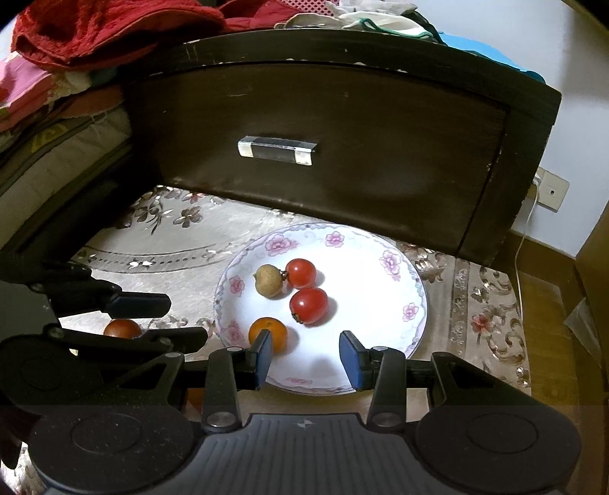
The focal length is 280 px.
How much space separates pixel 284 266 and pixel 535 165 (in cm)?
27.6

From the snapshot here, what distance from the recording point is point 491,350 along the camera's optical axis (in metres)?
0.219

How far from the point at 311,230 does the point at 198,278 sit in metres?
0.133

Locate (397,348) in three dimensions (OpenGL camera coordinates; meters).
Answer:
(0.070, -0.062, -0.205)

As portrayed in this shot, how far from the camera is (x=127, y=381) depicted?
0.065m

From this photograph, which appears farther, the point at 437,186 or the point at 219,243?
the point at 219,243

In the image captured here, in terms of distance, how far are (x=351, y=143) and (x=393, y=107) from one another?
59mm

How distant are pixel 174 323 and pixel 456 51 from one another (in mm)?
357

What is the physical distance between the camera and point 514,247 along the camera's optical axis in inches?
24.52

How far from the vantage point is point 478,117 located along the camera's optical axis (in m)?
0.191

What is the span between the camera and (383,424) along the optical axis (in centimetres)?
5.5

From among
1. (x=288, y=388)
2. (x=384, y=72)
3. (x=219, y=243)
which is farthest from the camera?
(x=219, y=243)

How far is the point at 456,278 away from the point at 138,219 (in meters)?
0.433

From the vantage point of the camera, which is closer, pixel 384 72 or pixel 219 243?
pixel 384 72

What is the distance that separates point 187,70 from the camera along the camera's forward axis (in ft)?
0.841

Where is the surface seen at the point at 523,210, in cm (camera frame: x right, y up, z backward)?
(54.8, 14.7, -54.9)

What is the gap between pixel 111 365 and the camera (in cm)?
9.6

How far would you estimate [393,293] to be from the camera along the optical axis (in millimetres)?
254

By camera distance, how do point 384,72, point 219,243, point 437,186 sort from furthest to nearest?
point 219,243
point 437,186
point 384,72

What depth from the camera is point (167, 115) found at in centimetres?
31.6

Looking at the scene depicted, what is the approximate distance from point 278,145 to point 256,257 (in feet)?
0.398

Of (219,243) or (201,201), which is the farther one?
(201,201)

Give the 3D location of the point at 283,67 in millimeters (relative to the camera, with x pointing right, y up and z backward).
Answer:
(-23, 198, -228)
